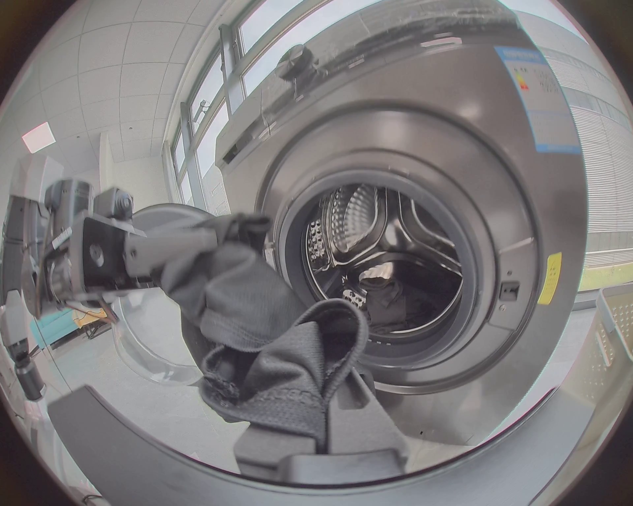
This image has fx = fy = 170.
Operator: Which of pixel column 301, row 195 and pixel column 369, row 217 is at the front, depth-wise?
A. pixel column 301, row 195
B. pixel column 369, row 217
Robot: A
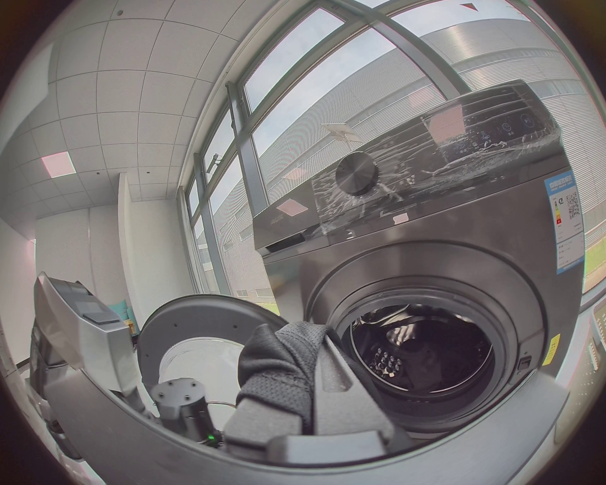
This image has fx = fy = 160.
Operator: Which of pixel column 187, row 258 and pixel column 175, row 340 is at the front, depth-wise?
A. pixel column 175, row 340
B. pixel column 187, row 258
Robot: A
